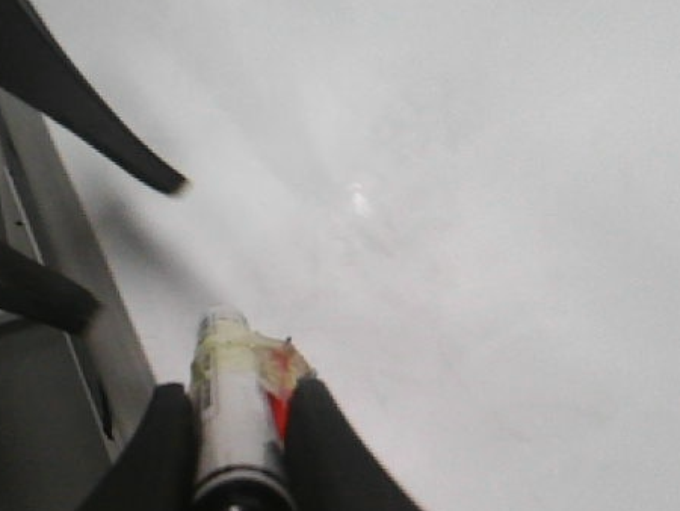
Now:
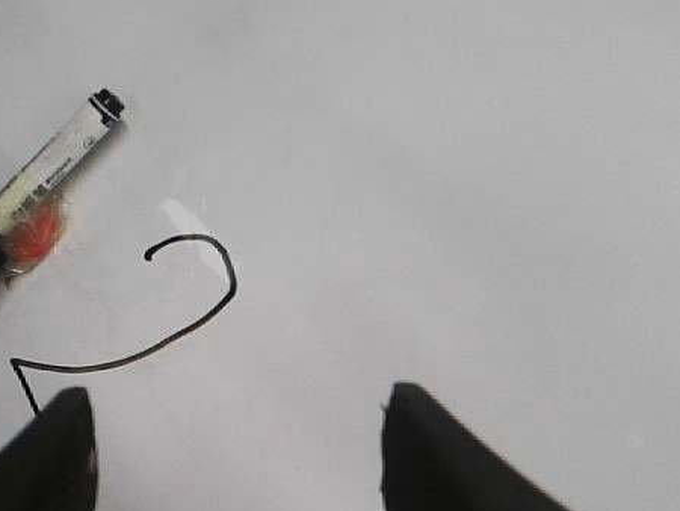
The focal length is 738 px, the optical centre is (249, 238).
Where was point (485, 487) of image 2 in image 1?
on the gripper
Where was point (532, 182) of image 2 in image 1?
out of view
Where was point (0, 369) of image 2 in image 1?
hidden
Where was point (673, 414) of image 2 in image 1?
out of view
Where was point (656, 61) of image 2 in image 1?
out of view
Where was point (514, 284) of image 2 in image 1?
out of view
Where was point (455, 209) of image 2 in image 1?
out of view
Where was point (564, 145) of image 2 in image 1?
out of view
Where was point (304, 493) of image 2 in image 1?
out of view
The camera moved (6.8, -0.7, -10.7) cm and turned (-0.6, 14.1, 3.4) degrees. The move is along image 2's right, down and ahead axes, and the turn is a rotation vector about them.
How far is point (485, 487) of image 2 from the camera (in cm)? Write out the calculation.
Same point in image 1: it moves with the camera, so can't triangulate
Depth by eye ≈ 8.3 cm
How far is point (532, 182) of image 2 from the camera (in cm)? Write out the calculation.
Same point in image 1: out of view, so can't triangulate
Depth by eye ≈ 26.1 cm
